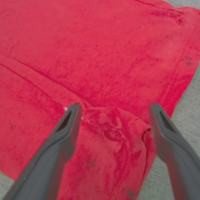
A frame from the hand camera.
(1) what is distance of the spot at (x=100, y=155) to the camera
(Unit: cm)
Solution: 14.3cm.
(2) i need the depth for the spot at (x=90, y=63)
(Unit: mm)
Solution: 177mm.
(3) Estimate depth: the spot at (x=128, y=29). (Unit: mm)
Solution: 194mm.
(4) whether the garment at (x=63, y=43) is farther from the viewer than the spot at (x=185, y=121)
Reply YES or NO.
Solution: YES.
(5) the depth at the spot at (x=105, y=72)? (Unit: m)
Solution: 0.172m.
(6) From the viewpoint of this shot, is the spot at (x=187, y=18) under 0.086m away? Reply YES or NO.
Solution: NO.
